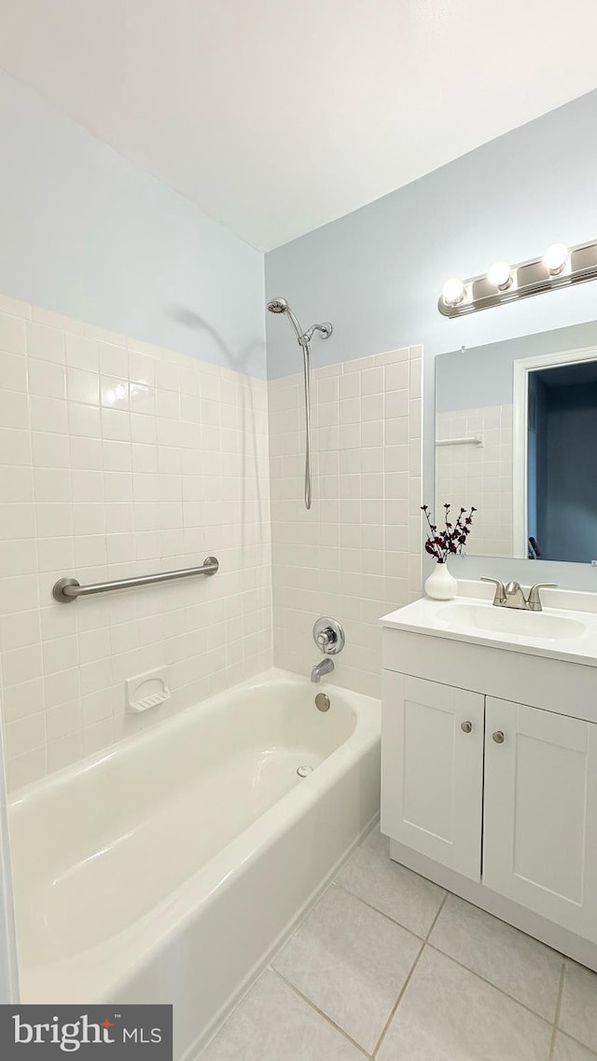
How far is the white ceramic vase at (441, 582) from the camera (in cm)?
161.1
